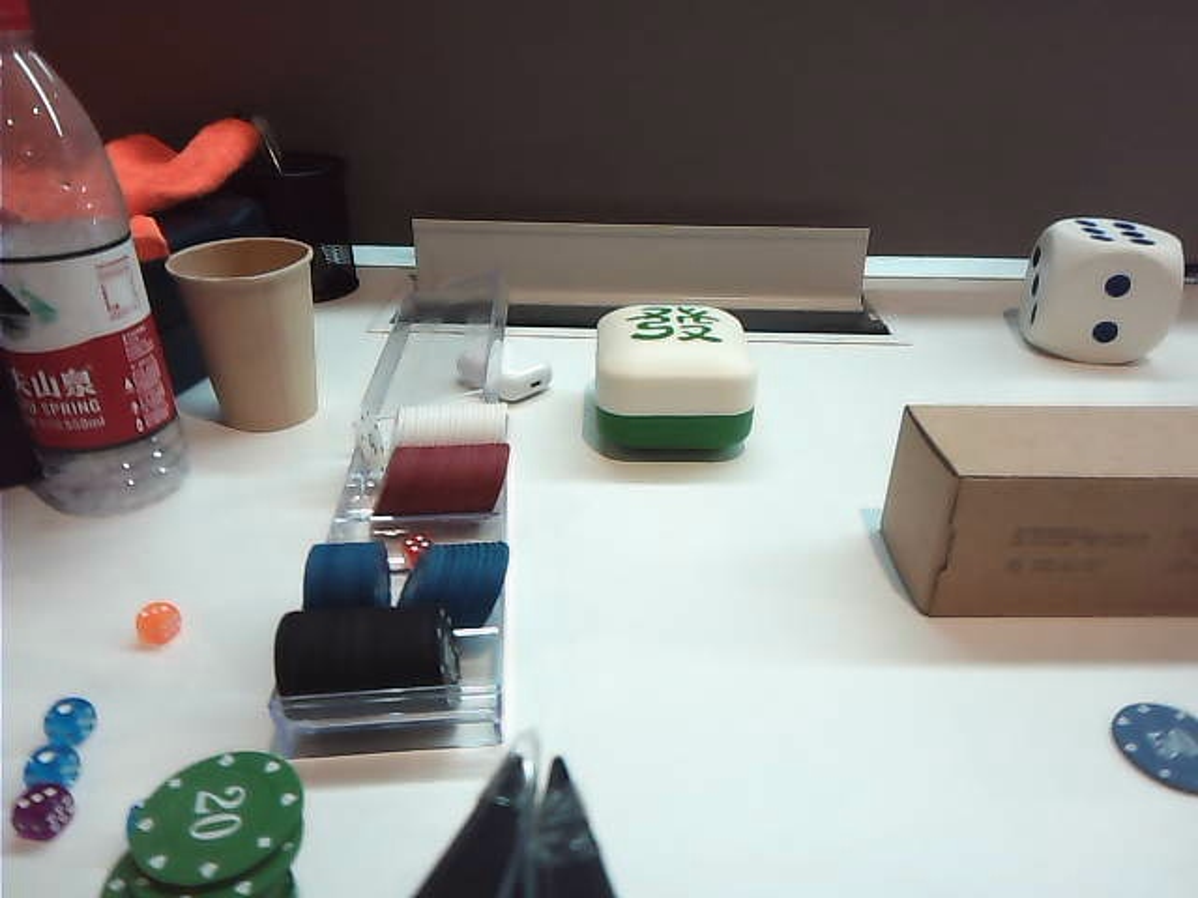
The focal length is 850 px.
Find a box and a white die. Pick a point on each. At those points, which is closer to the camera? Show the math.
Box: at (1039, 509), depth: about 32.9 cm
White die: at (1103, 287), depth: about 55.8 cm
Depths: 32.9 < 55.8
Answer: box
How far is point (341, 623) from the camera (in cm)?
28.1
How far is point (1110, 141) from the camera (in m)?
0.670
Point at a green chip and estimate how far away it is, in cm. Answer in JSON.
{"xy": [214, 820], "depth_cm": 20.0}
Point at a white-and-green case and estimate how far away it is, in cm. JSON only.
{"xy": [674, 380], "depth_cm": 43.4}
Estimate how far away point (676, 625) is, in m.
0.346
